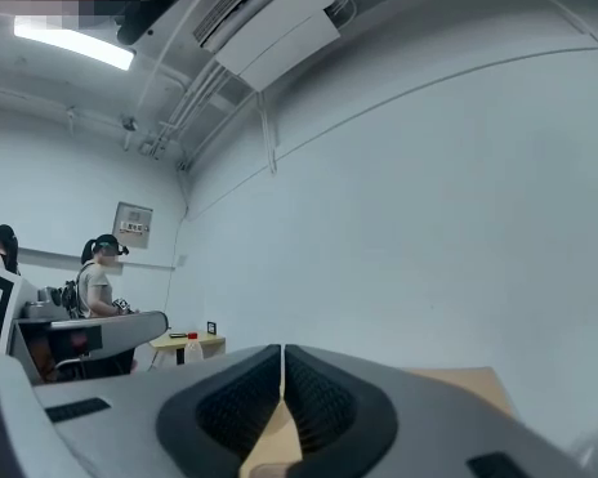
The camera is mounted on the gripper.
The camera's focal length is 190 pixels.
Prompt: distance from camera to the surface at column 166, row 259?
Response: 229.3 cm

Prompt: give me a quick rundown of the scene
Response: A gripper with dark, textured fingers is at the bottom of the view, in a room with plain white walls and pipes along the ceiling. On the left, a person in a cap and light top stands near some grey and white equipment. A small wooden table and a red-capped bottle are in the background.

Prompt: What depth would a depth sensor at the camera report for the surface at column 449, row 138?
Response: 79.2 cm

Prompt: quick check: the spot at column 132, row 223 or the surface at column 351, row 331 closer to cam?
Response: the surface at column 351, row 331

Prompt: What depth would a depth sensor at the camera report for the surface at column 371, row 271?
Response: 93.8 cm

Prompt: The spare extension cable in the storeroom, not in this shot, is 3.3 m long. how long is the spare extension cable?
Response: The spare extension cable is 3.3 m long.

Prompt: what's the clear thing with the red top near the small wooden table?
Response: It's a bottle with a red cap.

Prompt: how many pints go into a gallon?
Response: 8 pints

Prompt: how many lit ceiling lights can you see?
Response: Just one.

